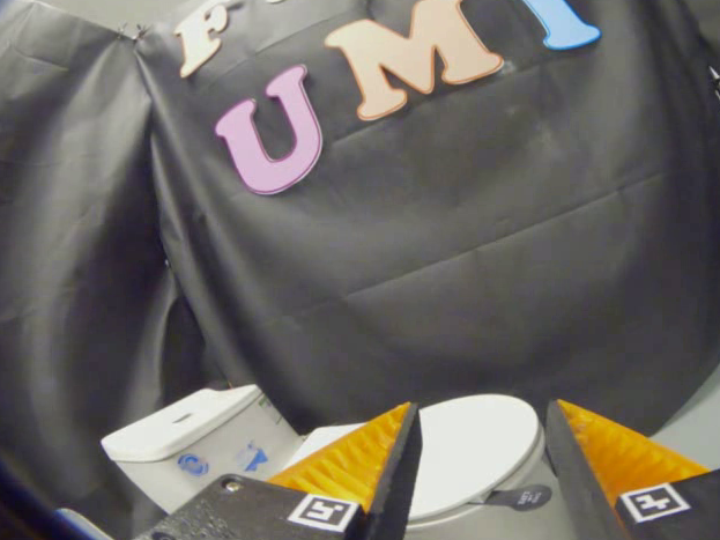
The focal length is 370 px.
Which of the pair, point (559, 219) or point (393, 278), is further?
point (393, 278)

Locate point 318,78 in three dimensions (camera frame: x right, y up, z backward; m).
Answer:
(-0.137, 0.506, -0.779)

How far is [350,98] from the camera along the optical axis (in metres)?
0.75

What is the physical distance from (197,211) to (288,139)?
1.080 feet

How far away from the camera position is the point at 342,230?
767 mm

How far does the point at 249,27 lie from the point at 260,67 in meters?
0.25

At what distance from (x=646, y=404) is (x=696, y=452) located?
193 millimetres

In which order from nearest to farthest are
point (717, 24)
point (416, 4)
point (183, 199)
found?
point (717, 24), point (416, 4), point (183, 199)

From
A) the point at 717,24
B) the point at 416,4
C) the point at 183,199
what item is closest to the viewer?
the point at 717,24

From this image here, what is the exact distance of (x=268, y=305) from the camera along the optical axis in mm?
834

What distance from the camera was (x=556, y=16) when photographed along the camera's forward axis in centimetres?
56.8

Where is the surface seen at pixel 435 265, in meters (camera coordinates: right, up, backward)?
(0.142, 0.010, -0.701)

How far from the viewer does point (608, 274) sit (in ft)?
1.91

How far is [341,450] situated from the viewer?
111mm

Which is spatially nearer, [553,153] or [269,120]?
[553,153]

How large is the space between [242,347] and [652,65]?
3.895 feet

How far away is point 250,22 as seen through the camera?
885 millimetres

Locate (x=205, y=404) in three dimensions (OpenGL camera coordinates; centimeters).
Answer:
(-29.7, -26.6, -57.8)

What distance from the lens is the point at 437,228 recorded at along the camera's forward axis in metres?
0.70

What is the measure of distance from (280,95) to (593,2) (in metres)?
0.81

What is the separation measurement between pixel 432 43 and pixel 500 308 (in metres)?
0.67

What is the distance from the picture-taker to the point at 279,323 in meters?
0.83
